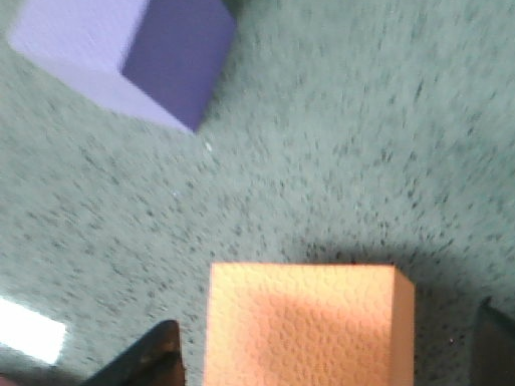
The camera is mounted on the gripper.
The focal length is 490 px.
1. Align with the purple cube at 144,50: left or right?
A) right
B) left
B
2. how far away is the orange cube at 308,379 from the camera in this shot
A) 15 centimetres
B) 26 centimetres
A
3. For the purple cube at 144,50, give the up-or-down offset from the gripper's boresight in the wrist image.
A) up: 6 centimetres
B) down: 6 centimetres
A
